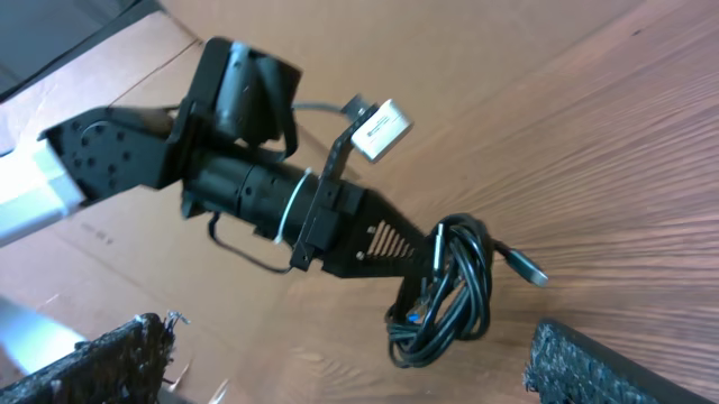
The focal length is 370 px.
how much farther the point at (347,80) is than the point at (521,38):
11 inches
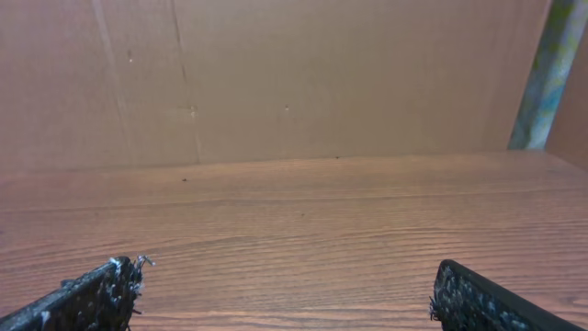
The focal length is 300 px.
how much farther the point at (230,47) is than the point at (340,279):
9 inches
